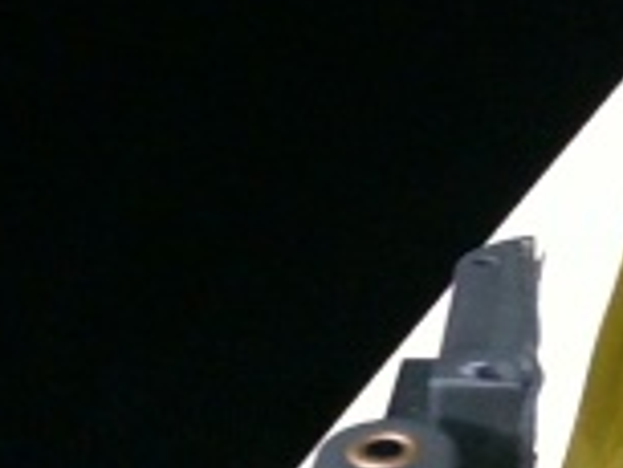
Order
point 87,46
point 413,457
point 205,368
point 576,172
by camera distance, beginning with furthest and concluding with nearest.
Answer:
point 205,368, point 87,46, point 576,172, point 413,457

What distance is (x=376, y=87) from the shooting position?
1036mm

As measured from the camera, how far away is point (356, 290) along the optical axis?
1090 mm

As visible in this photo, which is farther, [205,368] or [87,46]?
[205,368]

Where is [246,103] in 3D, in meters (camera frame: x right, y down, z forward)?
(-0.063, -0.139, 0.988)

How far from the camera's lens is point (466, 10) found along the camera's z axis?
1055 mm

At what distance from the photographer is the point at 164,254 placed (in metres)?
0.995

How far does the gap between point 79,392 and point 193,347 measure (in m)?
0.120

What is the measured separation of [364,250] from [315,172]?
116 mm

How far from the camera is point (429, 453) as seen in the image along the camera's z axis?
0.070 metres

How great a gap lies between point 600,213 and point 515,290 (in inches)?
14.04

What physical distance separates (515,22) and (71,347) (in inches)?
24.69

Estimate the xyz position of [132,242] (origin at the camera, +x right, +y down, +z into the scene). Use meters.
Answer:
(-0.176, 0.009, 0.980)

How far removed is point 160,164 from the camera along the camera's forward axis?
97.2 cm

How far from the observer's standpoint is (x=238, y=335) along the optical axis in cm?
104.6

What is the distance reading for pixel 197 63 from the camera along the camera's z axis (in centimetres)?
96.1

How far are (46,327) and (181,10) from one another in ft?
1.137

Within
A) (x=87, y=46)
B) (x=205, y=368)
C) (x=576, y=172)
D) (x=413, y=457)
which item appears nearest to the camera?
(x=413, y=457)

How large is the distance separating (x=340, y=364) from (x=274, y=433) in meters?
0.111

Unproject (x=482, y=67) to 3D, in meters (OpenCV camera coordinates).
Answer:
(0.211, -0.207, 1.081)

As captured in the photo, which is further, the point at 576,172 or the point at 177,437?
the point at 177,437

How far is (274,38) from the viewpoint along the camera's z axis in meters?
0.982
